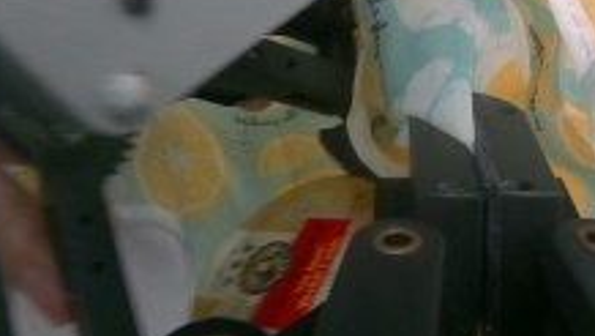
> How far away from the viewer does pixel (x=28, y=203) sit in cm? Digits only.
11.6
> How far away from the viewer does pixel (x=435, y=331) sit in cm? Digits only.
7.2
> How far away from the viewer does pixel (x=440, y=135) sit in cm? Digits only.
12.1
